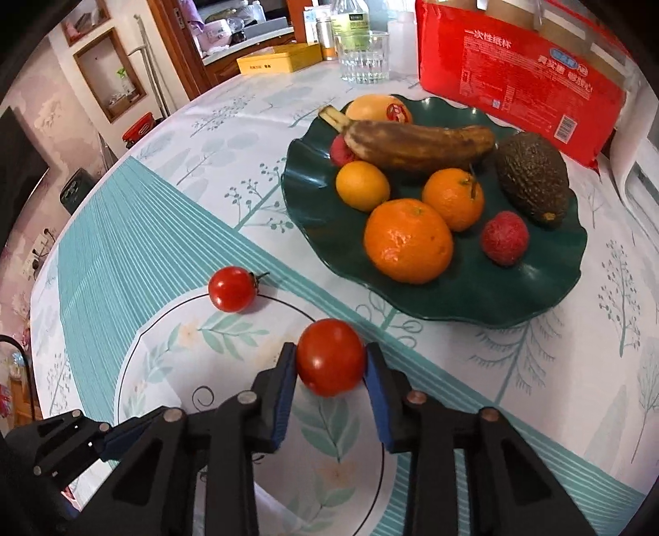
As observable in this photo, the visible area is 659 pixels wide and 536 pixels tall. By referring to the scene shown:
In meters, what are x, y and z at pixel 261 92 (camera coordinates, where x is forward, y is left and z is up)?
(0.319, 0.115, 0.318)

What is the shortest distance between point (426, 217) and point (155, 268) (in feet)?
0.679

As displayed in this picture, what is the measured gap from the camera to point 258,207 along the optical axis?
18.6 cm

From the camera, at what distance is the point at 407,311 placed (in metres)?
0.111

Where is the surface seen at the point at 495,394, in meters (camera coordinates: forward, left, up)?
(0.107, -0.091, -0.061)

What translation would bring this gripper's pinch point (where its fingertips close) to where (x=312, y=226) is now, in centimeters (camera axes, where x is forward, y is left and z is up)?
(0.9, 1.1, 6.8)

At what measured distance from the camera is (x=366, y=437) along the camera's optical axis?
11.0 cm

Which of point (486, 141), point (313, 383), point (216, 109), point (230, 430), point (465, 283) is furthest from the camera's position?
point (216, 109)

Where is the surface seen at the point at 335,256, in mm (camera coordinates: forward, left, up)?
(131, -2, 14)

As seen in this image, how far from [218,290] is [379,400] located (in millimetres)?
102

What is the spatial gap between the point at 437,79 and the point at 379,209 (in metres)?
0.284

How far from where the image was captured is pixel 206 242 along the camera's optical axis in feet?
0.586

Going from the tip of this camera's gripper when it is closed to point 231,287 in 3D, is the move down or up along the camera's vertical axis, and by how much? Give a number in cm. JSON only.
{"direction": "up", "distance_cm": 3.4}

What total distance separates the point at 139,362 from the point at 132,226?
0.524ft

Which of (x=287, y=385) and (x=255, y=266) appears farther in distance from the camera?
(x=255, y=266)

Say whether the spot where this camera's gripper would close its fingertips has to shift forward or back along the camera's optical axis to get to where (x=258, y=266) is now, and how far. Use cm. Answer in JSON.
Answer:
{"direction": "forward", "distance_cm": 3.2}

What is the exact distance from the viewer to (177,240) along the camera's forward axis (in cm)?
18.6

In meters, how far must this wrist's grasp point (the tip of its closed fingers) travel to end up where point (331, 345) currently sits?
0.026

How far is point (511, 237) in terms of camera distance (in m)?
0.113

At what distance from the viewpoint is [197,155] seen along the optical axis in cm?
24.7

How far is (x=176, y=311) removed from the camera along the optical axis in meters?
0.155

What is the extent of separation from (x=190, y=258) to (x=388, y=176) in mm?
158

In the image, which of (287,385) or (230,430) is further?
(287,385)

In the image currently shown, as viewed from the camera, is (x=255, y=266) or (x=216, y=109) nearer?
(x=255, y=266)

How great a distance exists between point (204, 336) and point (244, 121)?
281mm

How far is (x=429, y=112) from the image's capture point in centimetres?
20.1

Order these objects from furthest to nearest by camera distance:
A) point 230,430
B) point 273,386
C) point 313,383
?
1. point 313,383
2. point 273,386
3. point 230,430
